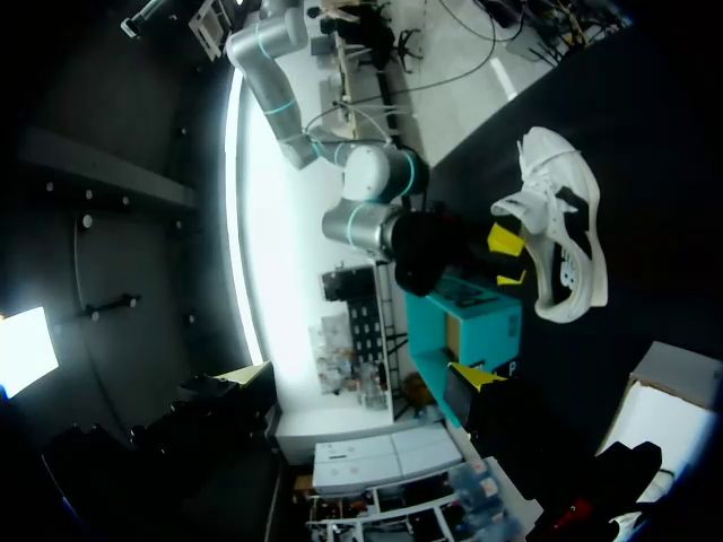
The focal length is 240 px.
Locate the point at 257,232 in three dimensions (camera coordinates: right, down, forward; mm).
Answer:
(-1501, -650, 3106)

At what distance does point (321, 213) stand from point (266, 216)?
2.624 ft

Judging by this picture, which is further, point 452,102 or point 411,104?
point 411,104

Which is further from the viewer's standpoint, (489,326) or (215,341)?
(215,341)

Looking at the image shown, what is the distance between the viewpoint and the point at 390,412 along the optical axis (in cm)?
314.0

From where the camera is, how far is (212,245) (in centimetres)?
274.6

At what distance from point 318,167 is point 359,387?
3.289m

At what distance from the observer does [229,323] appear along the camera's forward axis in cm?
292.1

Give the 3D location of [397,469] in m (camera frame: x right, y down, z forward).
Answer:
(0.415, 2.330, 2.194)

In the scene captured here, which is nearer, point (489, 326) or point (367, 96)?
point (489, 326)

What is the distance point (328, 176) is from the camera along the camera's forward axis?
10.072ft

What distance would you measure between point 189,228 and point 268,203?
122.5 centimetres

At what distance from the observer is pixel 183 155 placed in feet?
7.881

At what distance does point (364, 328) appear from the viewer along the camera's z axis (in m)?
2.979

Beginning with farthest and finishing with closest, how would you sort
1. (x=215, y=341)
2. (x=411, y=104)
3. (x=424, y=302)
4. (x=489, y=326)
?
(x=215, y=341) > (x=411, y=104) > (x=424, y=302) > (x=489, y=326)

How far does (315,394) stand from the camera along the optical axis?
3.503 metres

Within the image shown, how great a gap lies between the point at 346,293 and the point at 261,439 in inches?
107.00

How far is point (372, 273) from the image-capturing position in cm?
289.1

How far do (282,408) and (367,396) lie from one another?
153.2 centimetres

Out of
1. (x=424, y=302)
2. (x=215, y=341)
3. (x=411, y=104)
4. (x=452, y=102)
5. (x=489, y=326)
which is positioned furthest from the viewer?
(x=215, y=341)

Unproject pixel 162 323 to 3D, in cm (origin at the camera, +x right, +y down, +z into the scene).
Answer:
(-235.3, 53.5, 202.2)

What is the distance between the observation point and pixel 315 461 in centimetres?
245.1

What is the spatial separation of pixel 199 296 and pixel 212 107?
2.973 meters
